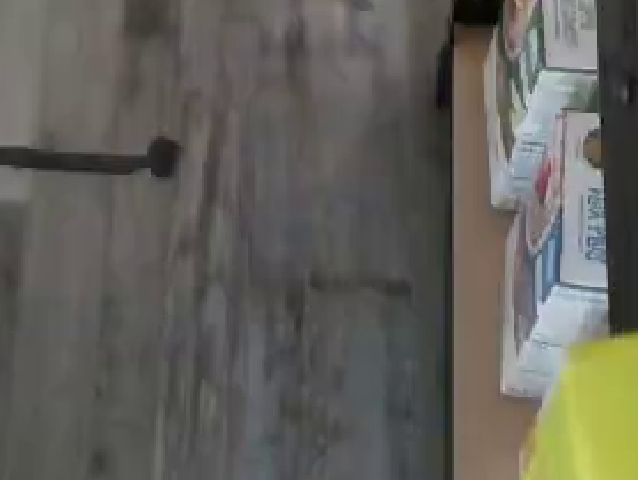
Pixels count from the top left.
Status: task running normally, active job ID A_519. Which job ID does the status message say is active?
The active job ID is A_519.
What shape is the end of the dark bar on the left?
The end of the bar is rounded, like a small knob.
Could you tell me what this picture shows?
It shows a grey wood-look floor with a dark bar ending in a rounded tip on the left, and on the right a tan shelf with printed boxes and something bright yellow in the corner.
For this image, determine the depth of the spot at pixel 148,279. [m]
1.156 meters
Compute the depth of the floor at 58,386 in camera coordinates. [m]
1.115 meters
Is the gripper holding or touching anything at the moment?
No, I can't see the gripper holding or touching anything.
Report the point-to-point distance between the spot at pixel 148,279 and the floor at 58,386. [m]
0.115 meters
